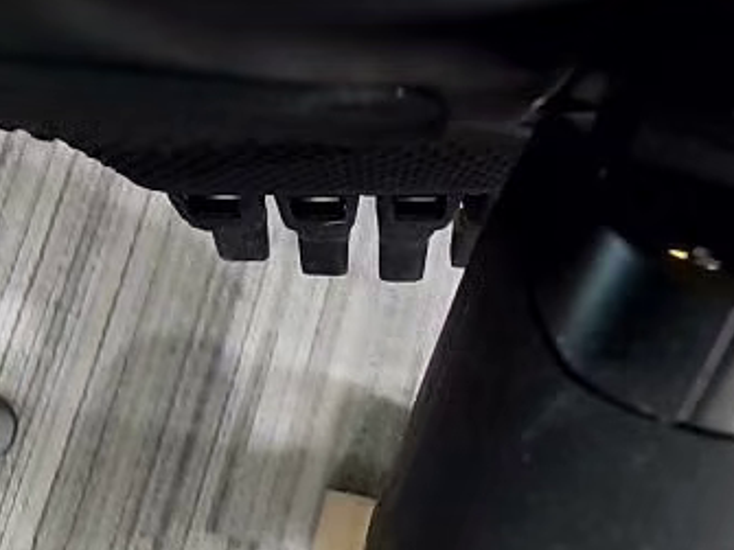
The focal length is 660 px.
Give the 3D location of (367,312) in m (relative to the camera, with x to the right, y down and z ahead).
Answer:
(0.000, 0.041, 0.687)

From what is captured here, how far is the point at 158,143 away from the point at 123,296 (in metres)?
0.530

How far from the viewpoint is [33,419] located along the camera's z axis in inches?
20.76

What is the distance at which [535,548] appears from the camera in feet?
0.218

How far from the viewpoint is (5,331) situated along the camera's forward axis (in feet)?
1.724

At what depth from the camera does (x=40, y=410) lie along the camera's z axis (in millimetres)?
530

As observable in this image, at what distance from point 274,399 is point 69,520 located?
198 mm

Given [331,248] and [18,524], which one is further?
[18,524]

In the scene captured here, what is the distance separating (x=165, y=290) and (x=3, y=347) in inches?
5.22

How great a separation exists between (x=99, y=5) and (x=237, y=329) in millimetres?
574

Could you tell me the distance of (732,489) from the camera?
6.2 cm

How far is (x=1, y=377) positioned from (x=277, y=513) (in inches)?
10.45

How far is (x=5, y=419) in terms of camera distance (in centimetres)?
51.5

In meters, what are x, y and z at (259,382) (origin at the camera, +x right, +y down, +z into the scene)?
(-0.101, 0.103, 0.618)

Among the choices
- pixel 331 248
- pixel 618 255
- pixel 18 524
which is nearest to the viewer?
pixel 618 255

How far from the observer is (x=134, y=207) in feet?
1.905

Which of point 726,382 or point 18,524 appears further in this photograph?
point 18,524

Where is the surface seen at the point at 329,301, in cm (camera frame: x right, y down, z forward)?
(-3.8, 2.8, 66.6)

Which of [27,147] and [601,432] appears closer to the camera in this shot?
[601,432]

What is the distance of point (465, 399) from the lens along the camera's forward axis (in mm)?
67

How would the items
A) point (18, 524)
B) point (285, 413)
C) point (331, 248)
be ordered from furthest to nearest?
point (285, 413), point (18, 524), point (331, 248)

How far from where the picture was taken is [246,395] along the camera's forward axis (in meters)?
0.611

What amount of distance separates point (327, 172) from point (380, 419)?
62.1 cm
